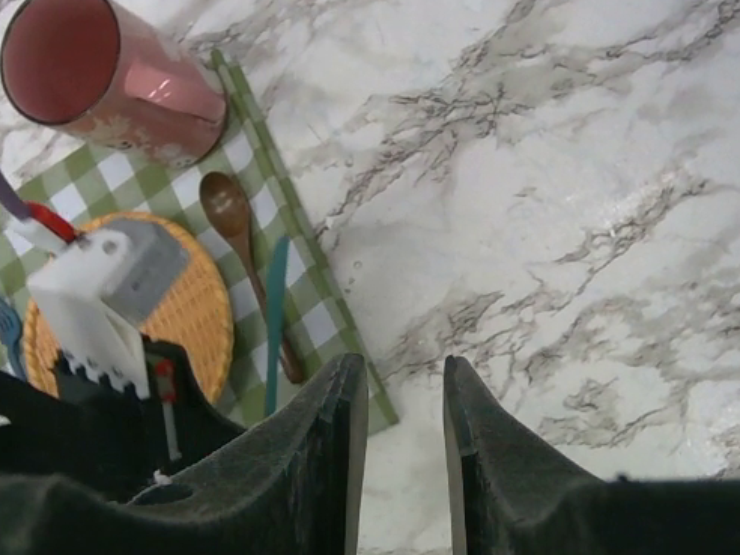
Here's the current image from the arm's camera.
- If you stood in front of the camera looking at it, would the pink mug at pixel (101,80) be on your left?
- no
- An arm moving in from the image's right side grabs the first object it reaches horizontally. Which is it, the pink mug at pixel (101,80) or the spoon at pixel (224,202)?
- the spoon
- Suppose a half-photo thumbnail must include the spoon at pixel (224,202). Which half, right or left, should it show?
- left
